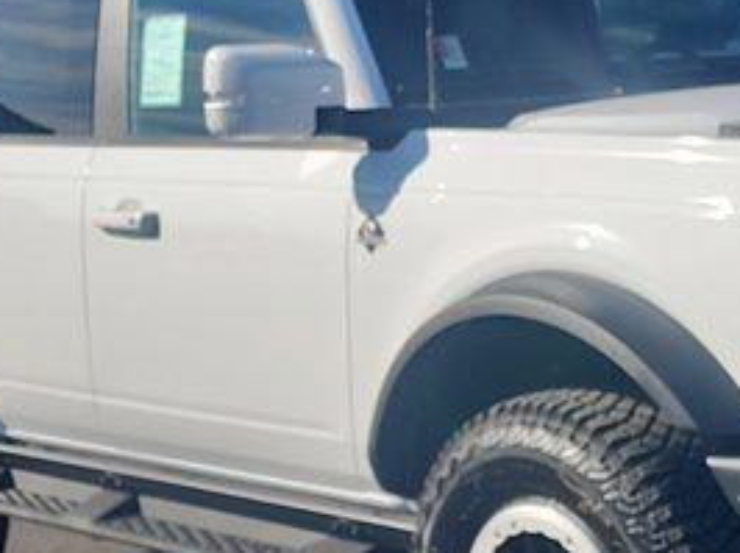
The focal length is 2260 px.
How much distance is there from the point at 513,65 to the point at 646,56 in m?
0.42

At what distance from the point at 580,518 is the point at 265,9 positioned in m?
1.71

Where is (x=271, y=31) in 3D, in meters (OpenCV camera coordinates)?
(-0.23, -0.57, 5.35)

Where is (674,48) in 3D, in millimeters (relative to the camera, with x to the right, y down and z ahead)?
(775, -581, 5727)

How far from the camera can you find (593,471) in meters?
4.12

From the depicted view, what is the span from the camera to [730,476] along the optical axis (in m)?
3.97

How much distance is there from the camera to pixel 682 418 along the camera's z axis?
404 centimetres

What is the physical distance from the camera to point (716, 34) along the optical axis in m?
5.82

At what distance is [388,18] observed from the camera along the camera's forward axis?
5.27 meters

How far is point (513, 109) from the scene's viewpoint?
526 centimetres

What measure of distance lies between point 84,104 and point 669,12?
1512 mm

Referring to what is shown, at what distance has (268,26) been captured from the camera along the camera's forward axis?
5.36 meters

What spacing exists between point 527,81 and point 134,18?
3.37ft

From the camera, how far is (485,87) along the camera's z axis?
17.5ft

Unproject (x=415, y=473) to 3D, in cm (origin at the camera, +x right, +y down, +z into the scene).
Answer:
(10, 43, 487)

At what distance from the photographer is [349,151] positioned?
4.93 m

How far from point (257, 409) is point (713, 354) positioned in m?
1.44
